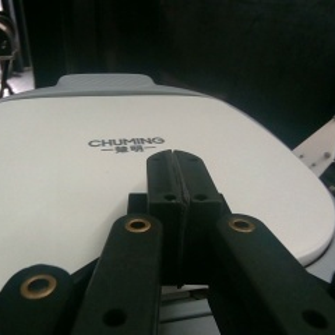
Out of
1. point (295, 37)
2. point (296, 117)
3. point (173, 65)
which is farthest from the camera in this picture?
point (173, 65)

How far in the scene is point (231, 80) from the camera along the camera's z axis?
1.31 metres

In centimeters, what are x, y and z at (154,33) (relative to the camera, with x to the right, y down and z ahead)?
(-6.1, -60.5, 135.7)

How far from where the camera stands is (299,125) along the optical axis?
128.9 centimetres

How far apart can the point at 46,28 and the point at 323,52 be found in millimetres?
1126

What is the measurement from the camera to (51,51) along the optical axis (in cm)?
135.8

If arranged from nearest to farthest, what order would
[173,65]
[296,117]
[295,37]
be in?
[295,37] → [296,117] → [173,65]

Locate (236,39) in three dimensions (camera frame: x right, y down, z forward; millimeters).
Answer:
(273, -511, 1233)

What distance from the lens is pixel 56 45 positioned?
1.35 metres

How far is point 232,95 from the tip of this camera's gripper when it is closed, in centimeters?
129.7

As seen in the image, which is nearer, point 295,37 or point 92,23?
point 295,37

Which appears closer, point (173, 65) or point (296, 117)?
point (296, 117)

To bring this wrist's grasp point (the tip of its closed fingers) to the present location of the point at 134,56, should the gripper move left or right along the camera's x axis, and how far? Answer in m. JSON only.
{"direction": "left", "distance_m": 0.161}

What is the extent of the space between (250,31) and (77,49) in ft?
2.69

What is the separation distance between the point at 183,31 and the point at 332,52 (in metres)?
0.57

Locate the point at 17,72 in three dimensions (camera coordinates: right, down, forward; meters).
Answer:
(-1.149, -0.722, 2.229)

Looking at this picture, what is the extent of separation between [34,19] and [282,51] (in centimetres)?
104.3

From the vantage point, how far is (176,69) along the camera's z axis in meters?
1.40

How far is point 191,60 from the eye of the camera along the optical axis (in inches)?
52.90

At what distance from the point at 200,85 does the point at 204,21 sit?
26.4cm

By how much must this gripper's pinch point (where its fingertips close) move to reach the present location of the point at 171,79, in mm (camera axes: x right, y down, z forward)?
(13, -425, 1318)

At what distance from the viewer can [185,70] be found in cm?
138.2

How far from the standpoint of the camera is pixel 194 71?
1.36 metres

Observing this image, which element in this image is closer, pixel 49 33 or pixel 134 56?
pixel 49 33

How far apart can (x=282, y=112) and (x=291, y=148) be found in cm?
17.1

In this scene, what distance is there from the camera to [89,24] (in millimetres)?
1442
